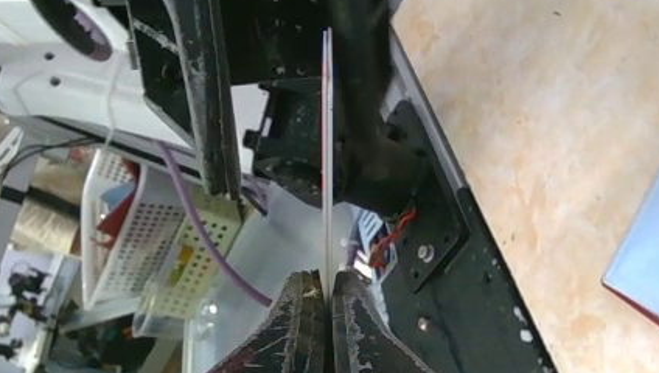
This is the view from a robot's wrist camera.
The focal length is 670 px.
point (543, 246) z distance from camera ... 415mm
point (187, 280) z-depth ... 980mm
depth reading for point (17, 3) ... 372mm
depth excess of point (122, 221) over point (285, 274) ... 152mm
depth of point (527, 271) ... 421mm
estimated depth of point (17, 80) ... 468mm
